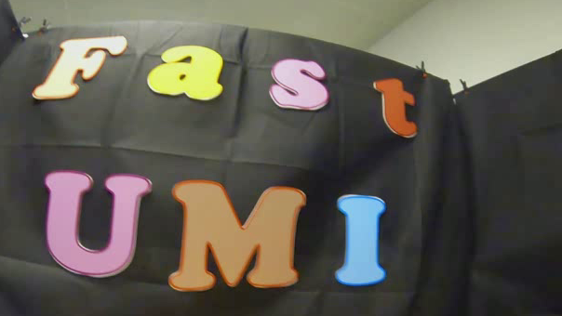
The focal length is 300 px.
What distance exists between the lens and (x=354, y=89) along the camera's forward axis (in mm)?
924

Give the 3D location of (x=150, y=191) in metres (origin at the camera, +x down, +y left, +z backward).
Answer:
(0.081, 0.299, -0.623)

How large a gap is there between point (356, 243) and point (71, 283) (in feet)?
2.355

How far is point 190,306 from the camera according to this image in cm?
55.8

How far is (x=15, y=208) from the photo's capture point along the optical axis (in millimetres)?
509

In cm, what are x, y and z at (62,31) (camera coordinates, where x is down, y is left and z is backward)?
(-60.3, 76.8, -78.1)

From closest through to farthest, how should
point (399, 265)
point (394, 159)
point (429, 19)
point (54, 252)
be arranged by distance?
point (54, 252), point (399, 265), point (394, 159), point (429, 19)

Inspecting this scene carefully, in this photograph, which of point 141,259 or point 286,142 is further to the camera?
point 286,142

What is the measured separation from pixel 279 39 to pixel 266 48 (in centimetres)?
8.6

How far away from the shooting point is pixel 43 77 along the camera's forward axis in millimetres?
673

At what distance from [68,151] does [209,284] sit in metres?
0.523

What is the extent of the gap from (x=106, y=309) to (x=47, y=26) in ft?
3.917

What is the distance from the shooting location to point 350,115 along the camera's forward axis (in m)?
0.863

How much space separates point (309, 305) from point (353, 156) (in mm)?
463

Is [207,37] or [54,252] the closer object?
[54,252]

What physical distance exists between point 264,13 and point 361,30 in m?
0.762

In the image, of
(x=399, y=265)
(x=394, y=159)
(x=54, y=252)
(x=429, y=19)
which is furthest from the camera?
(x=429, y=19)

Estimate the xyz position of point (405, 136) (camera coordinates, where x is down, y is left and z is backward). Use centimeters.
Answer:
(-9.4, -40.1, -89.6)

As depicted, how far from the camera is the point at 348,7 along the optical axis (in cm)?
193.6

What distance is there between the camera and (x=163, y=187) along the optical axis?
2.087ft

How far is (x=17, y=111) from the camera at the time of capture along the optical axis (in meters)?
0.602

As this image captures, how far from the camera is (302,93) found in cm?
86.3

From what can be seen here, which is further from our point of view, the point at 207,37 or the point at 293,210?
the point at 207,37
